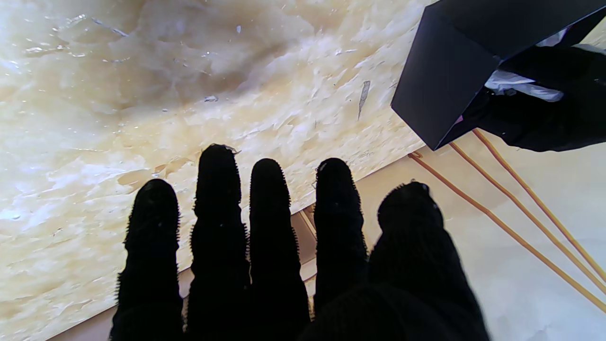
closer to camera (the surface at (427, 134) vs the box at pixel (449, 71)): The box at pixel (449, 71)
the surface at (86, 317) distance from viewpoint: 407mm
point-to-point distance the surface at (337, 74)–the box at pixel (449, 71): 95mm
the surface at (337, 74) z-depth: 227mm
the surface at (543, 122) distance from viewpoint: 199mm
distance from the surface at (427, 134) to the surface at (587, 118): 125mm
